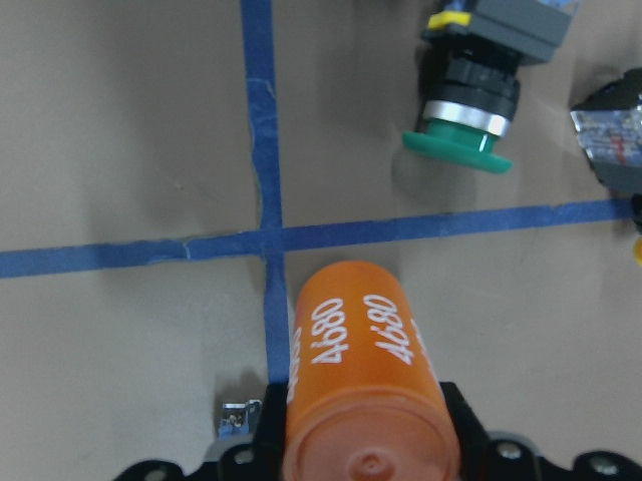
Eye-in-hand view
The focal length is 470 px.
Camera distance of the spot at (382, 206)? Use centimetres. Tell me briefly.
18.5 cm.
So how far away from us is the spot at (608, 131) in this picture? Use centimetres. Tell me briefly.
Estimated at 17.3 cm.
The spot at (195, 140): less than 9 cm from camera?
No.
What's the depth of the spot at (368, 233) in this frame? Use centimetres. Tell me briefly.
Depth: 18.8 cm.
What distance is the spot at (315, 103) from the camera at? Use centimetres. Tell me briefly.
About 16.6 cm from the camera.
